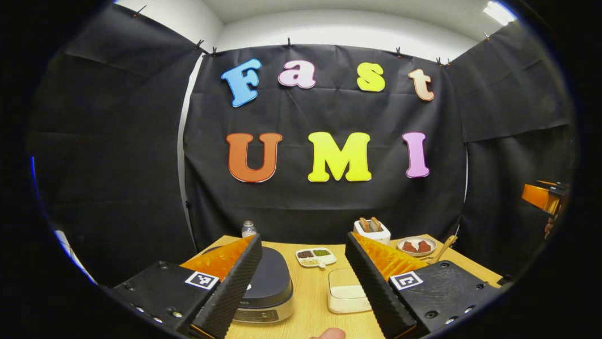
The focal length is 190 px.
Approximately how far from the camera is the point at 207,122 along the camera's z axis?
931 millimetres

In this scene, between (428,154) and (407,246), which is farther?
(428,154)

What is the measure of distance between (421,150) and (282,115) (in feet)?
2.633

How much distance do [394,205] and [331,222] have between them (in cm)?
35.7

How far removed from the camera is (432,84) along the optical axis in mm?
813

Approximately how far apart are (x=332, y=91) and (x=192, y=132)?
0.860 metres

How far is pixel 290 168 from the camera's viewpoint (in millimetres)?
923

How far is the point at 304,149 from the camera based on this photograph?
922 millimetres

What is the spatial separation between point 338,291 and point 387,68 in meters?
1.318

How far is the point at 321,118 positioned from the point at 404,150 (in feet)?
1.620

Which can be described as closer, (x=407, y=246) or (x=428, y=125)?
(x=407, y=246)

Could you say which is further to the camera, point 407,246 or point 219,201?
point 219,201

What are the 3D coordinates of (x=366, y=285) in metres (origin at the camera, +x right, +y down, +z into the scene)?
(0.034, 0.073, 0.075)

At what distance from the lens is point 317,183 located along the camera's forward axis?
0.916 m

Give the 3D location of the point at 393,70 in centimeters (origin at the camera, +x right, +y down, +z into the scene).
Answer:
(58.9, -71.2, 88.7)

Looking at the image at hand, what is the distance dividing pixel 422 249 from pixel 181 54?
173.7cm

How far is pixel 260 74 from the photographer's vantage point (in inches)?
36.31

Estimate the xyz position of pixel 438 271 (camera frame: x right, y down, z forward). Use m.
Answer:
(0.058, 0.052, 0.049)

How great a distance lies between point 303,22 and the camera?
99.1cm

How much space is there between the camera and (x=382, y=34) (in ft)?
2.974

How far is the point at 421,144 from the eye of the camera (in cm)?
83.9
